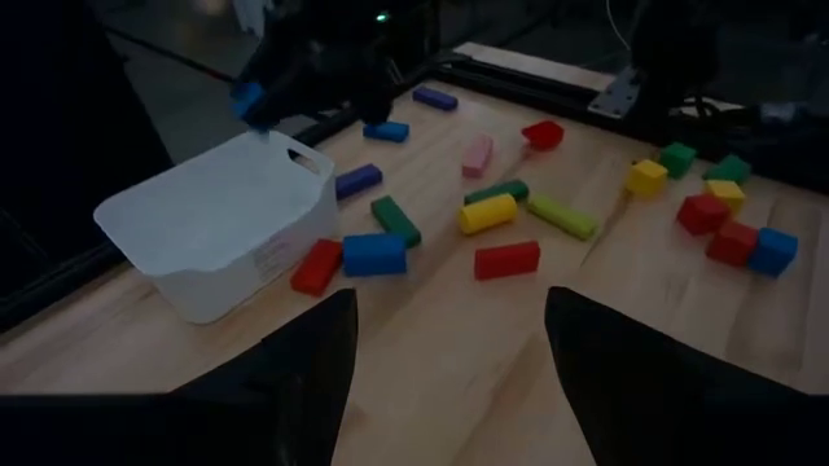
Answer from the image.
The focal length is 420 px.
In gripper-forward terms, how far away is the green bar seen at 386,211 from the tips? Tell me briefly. Around 35.6 centimeters to go.
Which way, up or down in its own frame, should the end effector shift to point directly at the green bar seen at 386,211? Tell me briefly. It's down.
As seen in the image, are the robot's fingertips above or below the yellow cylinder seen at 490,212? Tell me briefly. In the image, the robot's fingertips are below the yellow cylinder seen at 490,212.
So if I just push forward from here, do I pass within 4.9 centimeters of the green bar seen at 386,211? no
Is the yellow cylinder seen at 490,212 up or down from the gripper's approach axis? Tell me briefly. Shift down.
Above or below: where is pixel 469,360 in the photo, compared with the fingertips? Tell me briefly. In the photo, pixel 469,360 is below the fingertips.
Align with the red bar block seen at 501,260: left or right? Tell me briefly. The red bar block seen at 501,260? right.
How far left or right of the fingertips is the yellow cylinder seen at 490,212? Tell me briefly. Best guess: 6.7 centimeters right.
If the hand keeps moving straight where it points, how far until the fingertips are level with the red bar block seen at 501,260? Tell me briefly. 27.9 centimeters forward.
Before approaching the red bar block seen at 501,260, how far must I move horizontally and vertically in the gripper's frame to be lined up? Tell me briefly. Shift 7.1 centimeters right and 10.5 centimeters down.
